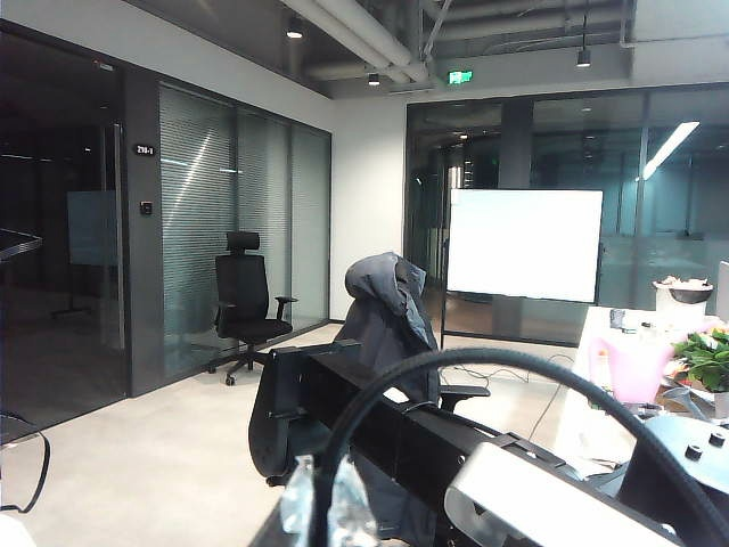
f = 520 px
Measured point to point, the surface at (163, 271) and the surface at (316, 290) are 183 centimetres apart.
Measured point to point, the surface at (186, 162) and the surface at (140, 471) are 197 centimetres apart.
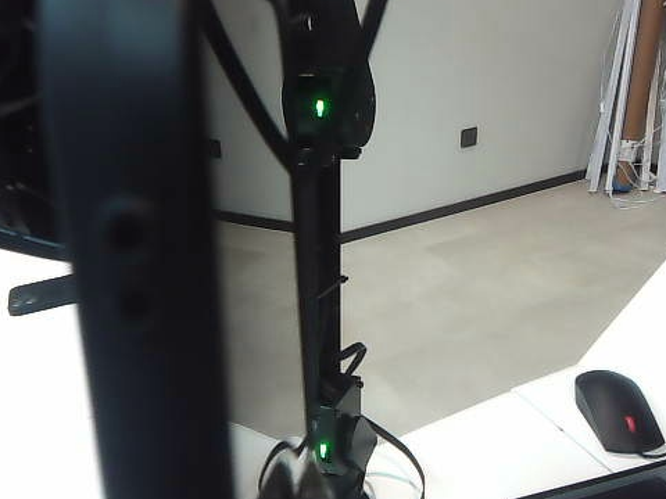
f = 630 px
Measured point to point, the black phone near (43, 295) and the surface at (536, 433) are 74 centimetres apart.
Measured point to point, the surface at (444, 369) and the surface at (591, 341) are 55 centimetres apart.
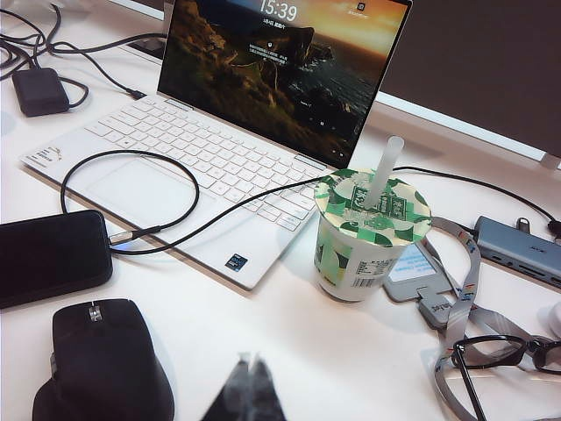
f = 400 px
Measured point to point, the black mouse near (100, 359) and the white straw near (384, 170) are 22 centimetres apart.
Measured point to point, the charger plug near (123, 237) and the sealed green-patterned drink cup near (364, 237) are 22 centimetres apart.
